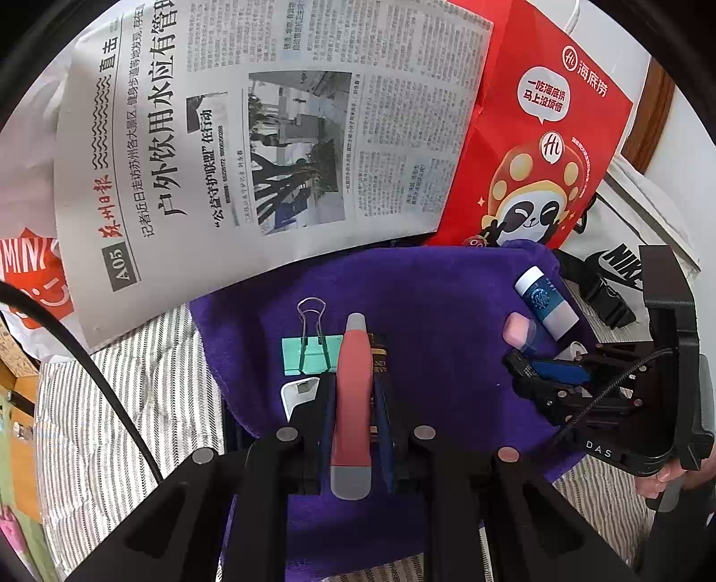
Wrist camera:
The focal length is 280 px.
Operator: What is the depth value of the purple towel @ <425, 291>? Answer in cm. A rough figure will do.
Robot: 23
Operator: Of the spot at <566, 189> and the spot at <252, 168>, which has the smaller depth?
Robot: spot at <252, 168>
Operator: how far between the red pen @ <354, 403> and the purple towel @ <425, 291>
Answer in cm. A rough figure will do.
Robot: 15
Operator: Length of the straight line joining the newspaper @ <269, 134> and the spot at <552, 137>? Answer in cm. A rough figure will do.
Robot: 24
Operator: which is nearer, the spot at <552, 137> or the red pen @ <354, 403>
Robot: red pen @ <354, 403>
Operator: How far is the spot at <165, 428> to the spot at <566, 189>? Answer in cm. A rough figure will do.
Robot: 43
Operator: For the log: distance between the spot at <252, 168> and the spot at <464, 357>? Answer in cm. A rough figure will do.
Robot: 20
Operator: the depth at the spot at <464, 357>? Answer in cm. A rough figure will do.
Robot: 20
